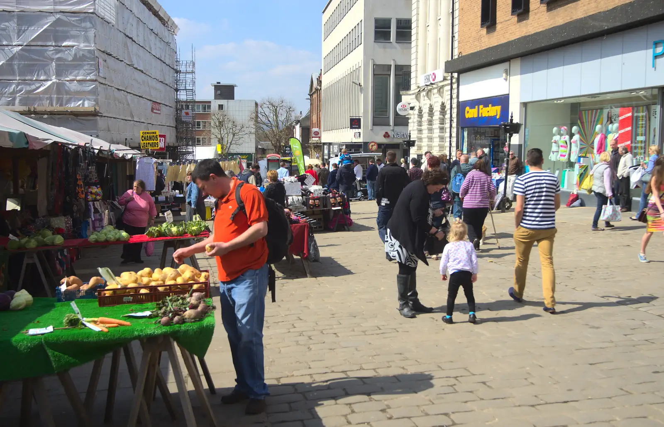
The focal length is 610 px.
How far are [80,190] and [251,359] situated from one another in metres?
8.77

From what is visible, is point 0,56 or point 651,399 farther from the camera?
point 0,56

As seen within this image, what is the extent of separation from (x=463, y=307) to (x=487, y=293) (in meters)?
0.91

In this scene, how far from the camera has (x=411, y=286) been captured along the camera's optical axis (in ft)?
25.3

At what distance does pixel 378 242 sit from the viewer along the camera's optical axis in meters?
14.6

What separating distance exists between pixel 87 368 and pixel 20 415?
4.32 feet

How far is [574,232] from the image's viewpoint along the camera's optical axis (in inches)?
558

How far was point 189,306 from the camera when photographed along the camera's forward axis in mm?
4219

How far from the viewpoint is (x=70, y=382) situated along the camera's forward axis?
166 inches

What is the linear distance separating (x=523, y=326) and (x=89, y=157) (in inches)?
382

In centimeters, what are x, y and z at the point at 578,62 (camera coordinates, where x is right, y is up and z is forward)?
(777, 475, 1941)

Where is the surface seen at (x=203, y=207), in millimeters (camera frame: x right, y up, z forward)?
(-3481, 158, 16719)

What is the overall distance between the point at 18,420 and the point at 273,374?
2.07 meters

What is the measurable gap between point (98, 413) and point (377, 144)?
49.9 m

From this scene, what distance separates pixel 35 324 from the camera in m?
4.14

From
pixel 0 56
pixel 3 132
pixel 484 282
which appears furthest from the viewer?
pixel 0 56

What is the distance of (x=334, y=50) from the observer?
70.2 m

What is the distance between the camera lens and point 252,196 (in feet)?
15.0

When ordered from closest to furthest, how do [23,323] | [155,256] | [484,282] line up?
[23,323] < [484,282] < [155,256]

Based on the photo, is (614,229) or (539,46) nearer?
(614,229)

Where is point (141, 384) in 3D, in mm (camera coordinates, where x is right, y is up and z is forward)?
(-1249, -1122, 4035)

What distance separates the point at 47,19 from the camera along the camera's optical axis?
2944cm

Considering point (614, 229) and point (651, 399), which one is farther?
point (614, 229)
